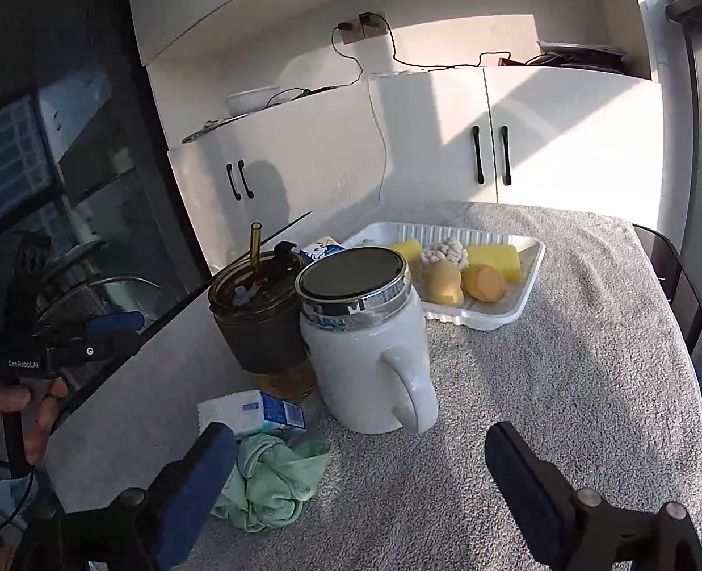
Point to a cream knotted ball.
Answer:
[445, 252]

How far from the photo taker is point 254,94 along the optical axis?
100.1cm

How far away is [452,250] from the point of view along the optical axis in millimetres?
393

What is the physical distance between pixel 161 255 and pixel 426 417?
58.56 inches

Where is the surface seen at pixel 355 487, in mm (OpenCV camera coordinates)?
(3, 138, 211)

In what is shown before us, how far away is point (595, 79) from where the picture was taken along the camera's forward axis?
0.468m

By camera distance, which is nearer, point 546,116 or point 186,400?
point 186,400

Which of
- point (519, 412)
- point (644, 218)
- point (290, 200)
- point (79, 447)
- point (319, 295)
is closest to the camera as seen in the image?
point (319, 295)

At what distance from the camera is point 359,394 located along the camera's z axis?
22.5 centimetres

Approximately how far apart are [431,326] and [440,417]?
0.117 meters

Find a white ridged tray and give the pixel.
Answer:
(500,309)

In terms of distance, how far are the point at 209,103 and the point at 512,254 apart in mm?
1411

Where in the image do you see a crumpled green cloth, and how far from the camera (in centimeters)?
(269,478), 18.0 centimeters

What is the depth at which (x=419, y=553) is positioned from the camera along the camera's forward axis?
15.9 centimetres

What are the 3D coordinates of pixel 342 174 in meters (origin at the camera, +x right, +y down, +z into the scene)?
(-0.023, -0.292, 0.883)

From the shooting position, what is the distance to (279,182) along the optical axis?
996mm

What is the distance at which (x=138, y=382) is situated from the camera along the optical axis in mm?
372

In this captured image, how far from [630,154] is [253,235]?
0.720m

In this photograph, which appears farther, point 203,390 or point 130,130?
point 130,130

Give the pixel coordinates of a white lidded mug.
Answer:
(369, 347)

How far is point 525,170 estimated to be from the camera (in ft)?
2.132
